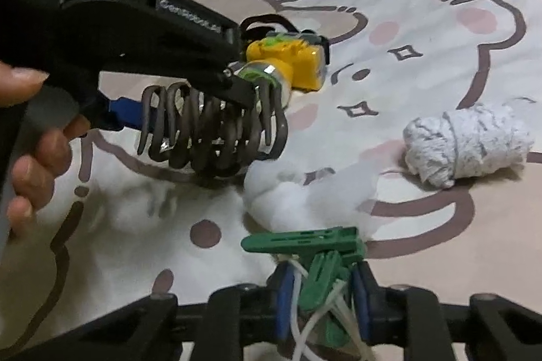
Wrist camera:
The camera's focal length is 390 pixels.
### Estimate the width of the rolled grey-white cloth at pixel (470, 145): is it above 1.9 cm? Yes or no?
yes

### In the wrist camera image, does the rolled grey-white cloth at pixel (470, 145) need to be moved right or left to be at the coil?
left

